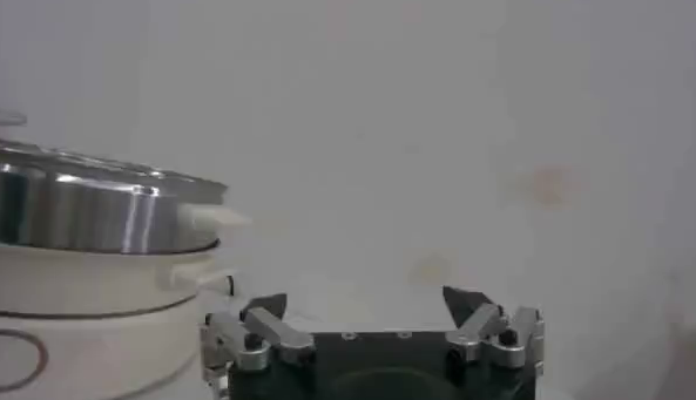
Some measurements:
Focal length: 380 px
Query: For this image, determine the depth of the surface at x=117, y=239. In cm, please.
Result: Approximately 33.5 cm.
Query: Find the real distance, not the image one, between the surface at x=117, y=239 and the surface at x=148, y=178. In cm, please.
Result: Just about 6.0 cm.
Query: How far apart are the surface at x=79, y=268 and the surface at x=643, y=95 in real space, point to point? In cm, please.
Result: About 76.3 cm, straight-line.
Query: which is nearer, the surface at x=643, y=95 or the surface at x=79, y=268
Result: The surface at x=79, y=268 is in front.
Query: The surface at x=499, y=14 and the surface at x=52, y=358: distance? In cm, please.
Result: Roughly 74.0 cm.
Query: Judge whether the surface at x=52, y=358 lies more than 78 cm away from the camera. Write 1 for yes and 0 for no.
Result: 0
Query: Determine whether the surface at x=499, y=14 is positioned farther from the camera than the surface at x=132, y=314. Write 1 for yes and 0 for no.
Result: 1
Query: Distance of the surface at x=148, y=178 from the lens? In cm, please.
Result: 35.0 cm from the camera.
